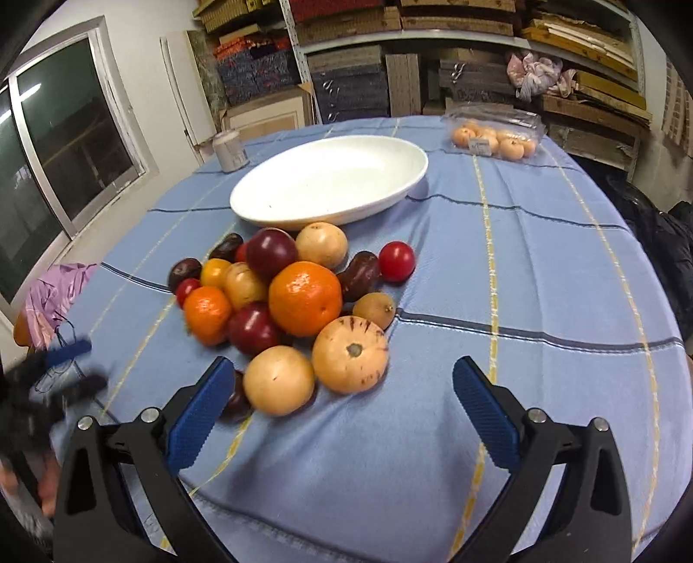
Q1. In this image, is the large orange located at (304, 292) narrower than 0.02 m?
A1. No

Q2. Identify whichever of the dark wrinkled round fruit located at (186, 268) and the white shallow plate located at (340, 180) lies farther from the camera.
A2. white shallow plate

